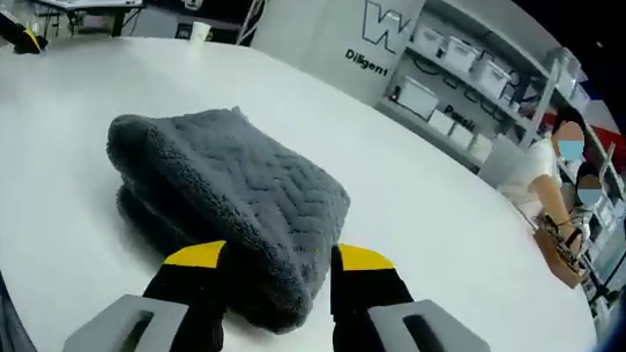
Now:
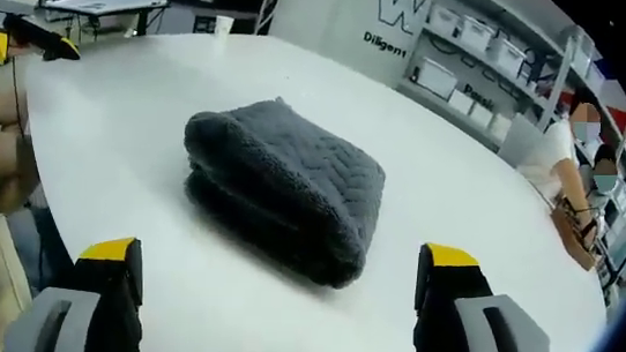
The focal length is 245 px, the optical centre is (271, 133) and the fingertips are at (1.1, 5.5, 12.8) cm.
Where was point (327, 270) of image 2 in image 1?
[262, 313]
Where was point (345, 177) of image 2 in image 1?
[297, 202]
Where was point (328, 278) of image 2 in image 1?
[265, 322]
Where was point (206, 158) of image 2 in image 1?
[128, 169]
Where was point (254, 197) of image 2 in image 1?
[178, 221]
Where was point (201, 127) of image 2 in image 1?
[122, 132]
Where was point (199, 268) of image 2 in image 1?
[118, 294]
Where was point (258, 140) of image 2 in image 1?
[182, 151]
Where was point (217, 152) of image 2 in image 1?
[138, 163]
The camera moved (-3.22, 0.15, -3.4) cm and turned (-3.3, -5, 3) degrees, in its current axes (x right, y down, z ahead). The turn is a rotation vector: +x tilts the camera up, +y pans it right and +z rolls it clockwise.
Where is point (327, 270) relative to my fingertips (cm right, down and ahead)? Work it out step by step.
In image 1: (262, 313)
Lens distortion: too large to triangulate
Estimated depth: about 16.8 cm
Right of the camera: about 4.4 cm
Down from the camera: about 10.8 cm
Offset = (right, down, depth) - fingertips = (4.4, 10.8, 16.8) - (1.1, 5.5, 12.8) = (3.3, 5.3, 4.0) cm
Between the fingers? no
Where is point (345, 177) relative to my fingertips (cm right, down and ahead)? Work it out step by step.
In image 1: (297, 202)
Lens distortion: too large to triangulate
Estimated depth: about 23.6 cm
Right of the camera: about 7.5 cm
Down from the camera: about 4.4 cm
Offset = (right, down, depth) - fingertips = (7.5, 4.4, 23.6) - (1.1, 5.5, 12.8) = (6.4, -1.1, 10.8) cm
Between the fingers? no
